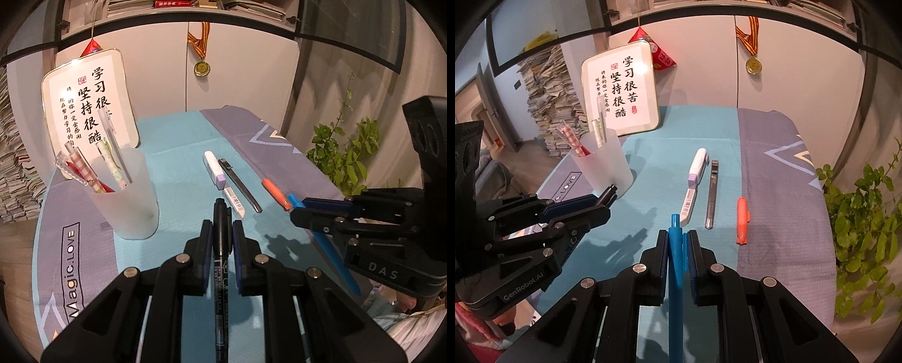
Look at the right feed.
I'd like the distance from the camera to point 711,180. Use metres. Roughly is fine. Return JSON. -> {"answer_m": 0.26}
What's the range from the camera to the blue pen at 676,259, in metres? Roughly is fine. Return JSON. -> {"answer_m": 0.11}
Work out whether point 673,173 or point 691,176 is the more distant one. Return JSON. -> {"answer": "point 673,173"}
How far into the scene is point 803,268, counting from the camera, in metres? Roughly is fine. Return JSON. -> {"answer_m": 0.15}
